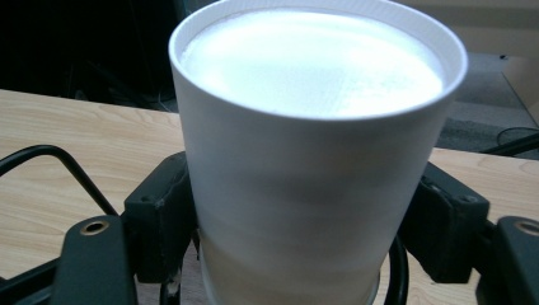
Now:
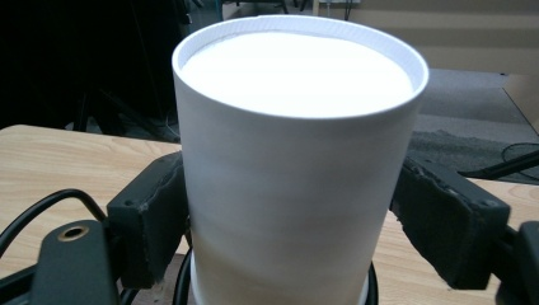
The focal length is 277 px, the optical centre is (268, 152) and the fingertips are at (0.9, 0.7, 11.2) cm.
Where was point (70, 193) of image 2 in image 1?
[46, 150]
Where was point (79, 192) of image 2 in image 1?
[58, 150]
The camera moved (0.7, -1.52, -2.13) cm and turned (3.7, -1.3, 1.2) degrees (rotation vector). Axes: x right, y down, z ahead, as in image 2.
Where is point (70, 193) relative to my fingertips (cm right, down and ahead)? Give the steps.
Same point in image 1: (46, 150)
Lens distortion: small
With the camera's turn undone = (46, 150) rotated by (-3.7, 1.3, -1.2) degrees = (56, 172)
Parallax in y = 172 − 193 = -21 px
Pixels from centre = 172 − 152 = 20 px
Depth = (focal length × move down − pixels from centre × move ahead) / parallax = (277 × (-1.52) − 20 × (-2.13)) / (-21) = (-421.04 − (-42.6)) / (-21) = -378.44 / (-21) = 18.0 cm
Right of the camera = (x − centre x) × depth / focal length = (70 − 268) × 18.0 / 277 = -12.9 cm
Down from the camera = (y − centre y) × depth / focal length = (193 − 152) × 18.0 / 277 = 2.7 cm
Offset = (right, down, depth) − fingertips = (-12.9, 2.7, 18.0) − (0.9, 0.7, 11.2) = (-13.8, 2.0, 6.8) cm
Would the fingertips close on that exact spot? no
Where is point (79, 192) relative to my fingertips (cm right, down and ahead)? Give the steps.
Same point in image 1: (58, 150)
Lens distortion: small
With the camera's turn undone = (58, 150) rotated by (-3.7, 1.3, -1.2) degrees = (67, 172)
Parallax in y = 172 − 192 = -20 px
Pixels from centre = 172 − 152 = 20 px
Depth = (focal length × move down − pixels from centre × move ahead) / parallax = (277 × (-1.52) − 20 × (-2.13)) / (-20) = (-421.04 − (-42.6)) / (-20) = -378.44 / (-20) = 18.9 cm
Right of the camera = (x − centre x) × depth / focal length = (79 − 268) × 18.9 / 277 = -12.9 cm
Down from the camera = (y − centre y) × depth / focal length = (192 − 152) × 18.9 / 277 = 2.7 cm
Offset = (right, down, depth) − fingertips = (-12.9, 2.7, 18.9) − (0.9, 0.7, 11.2) = (-13.8, 2.0, 7.7) cm
Would the fingertips close on that exact spot? no
